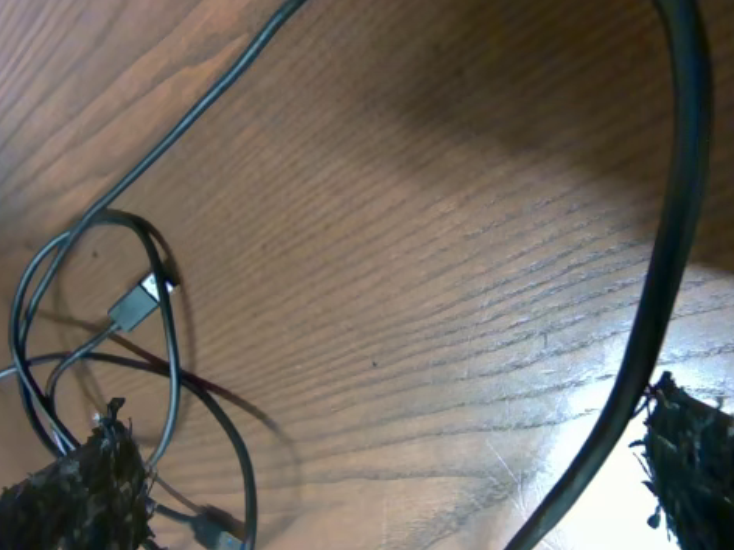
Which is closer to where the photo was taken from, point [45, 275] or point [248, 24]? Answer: point [248, 24]
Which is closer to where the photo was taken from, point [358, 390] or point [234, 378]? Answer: point [358, 390]
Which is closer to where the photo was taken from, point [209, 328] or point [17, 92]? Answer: point [209, 328]
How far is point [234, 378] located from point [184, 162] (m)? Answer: about 0.098 metres
